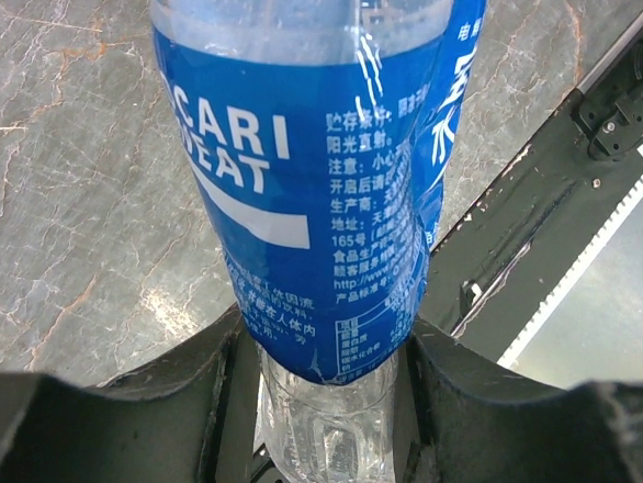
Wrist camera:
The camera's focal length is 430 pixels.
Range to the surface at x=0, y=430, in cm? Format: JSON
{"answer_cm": 3.1}
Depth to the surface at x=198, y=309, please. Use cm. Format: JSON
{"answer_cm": 33.3}
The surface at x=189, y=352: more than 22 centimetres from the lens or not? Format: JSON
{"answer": false}
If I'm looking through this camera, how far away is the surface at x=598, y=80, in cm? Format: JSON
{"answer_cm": 40.6}
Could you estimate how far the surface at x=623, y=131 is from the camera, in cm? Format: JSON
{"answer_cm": 40.6}
